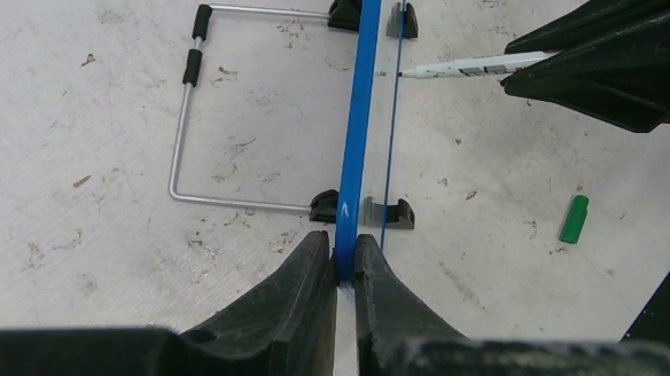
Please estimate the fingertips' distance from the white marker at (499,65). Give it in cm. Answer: 16.2
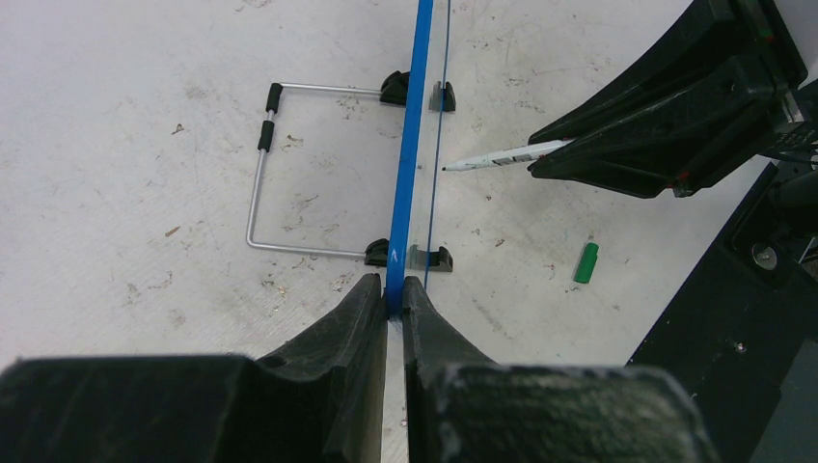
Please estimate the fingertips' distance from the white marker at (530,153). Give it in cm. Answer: 16.3
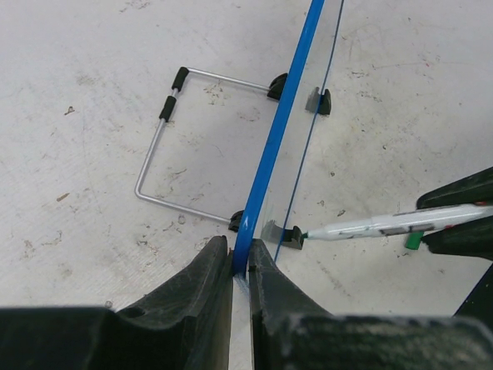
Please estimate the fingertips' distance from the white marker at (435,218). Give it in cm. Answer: 8.8
